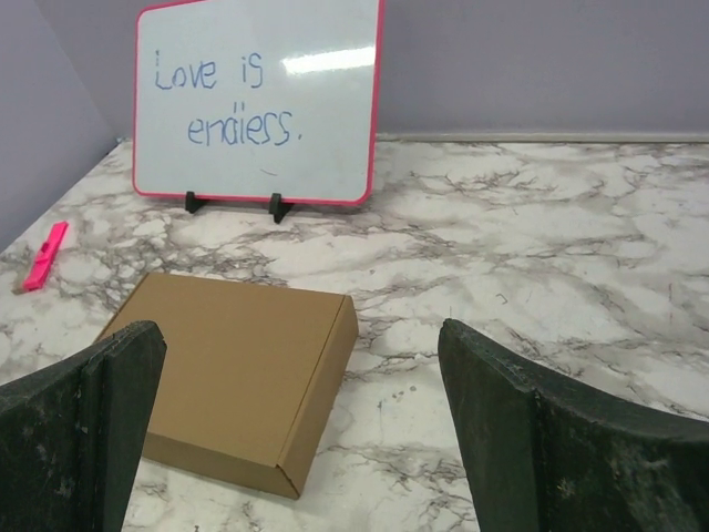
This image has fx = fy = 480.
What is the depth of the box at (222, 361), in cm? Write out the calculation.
Real size: about 19.2 cm
Opposite edges: (194, 472), (242, 283)
Size in pixels = sqrt((242 - 194)^2 + (472 - 283)^2) = 195 px
Depth = focal length * real size / size in pixels = 480 * 19.2 / 195 = 47.3 cm
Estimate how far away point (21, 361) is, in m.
0.612
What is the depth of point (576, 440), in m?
0.070
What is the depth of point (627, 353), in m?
0.437
